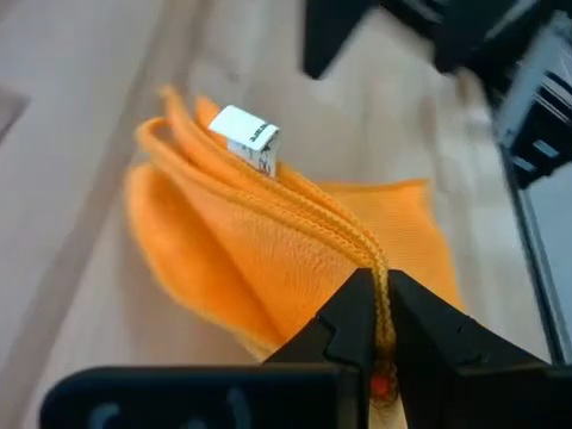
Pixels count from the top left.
### Based on this photo, what's the distance between the orange towel at (257, 240) and the white tag at (249, 132), in metres? Answer in a sentence.
The distance separating the orange towel at (257, 240) and the white tag at (249, 132) is roughly 0.033 metres.

### Tell me how wide the white tag at (249, 132) is. Answer in metres. Answer in a sentence.
Measured across, the white tag at (249, 132) comes to 0.013 metres.

### What's the distance from my viewpoint to the white tag at (249, 132), in metres? Answer in a sentence.
The white tag at (249, 132) lies at roughly 0.119 metres from the camera.

